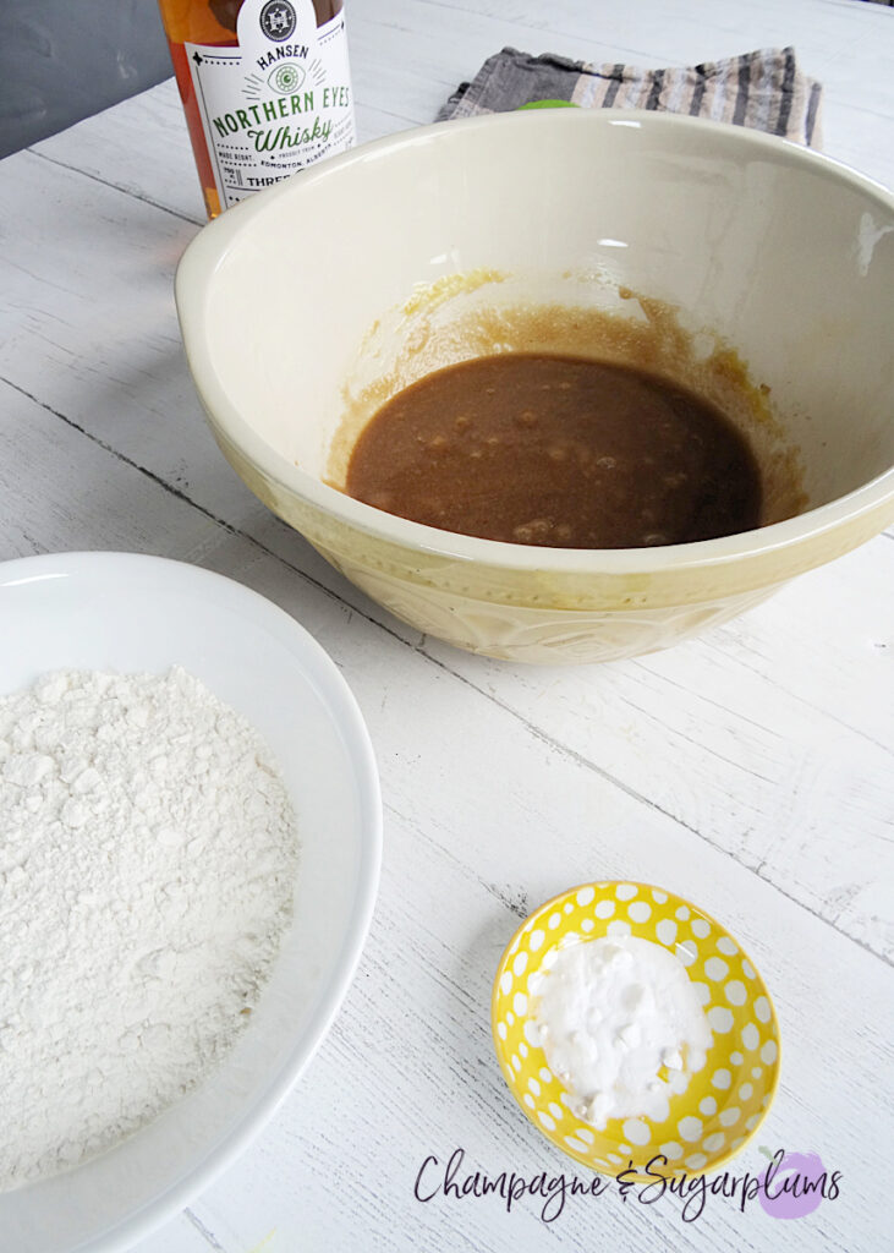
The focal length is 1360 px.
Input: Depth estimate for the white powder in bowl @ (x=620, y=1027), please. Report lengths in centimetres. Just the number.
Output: 42.0
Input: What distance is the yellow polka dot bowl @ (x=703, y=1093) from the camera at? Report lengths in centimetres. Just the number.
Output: 41.2
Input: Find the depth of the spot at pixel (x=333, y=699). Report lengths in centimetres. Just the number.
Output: 45.8
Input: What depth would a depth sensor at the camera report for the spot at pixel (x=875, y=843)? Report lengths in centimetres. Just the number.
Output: 47.5
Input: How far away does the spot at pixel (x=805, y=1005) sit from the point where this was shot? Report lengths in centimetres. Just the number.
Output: 43.6
